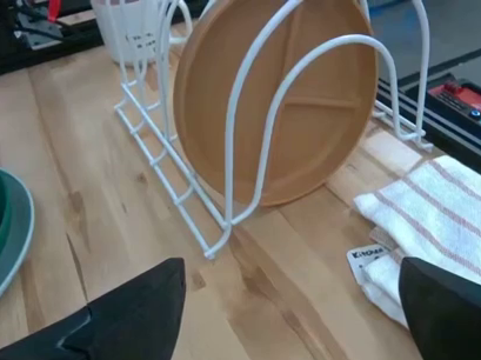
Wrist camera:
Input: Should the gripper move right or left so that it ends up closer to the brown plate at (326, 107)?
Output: Right.
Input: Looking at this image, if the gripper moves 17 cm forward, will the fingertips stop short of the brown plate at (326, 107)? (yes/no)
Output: Yes.
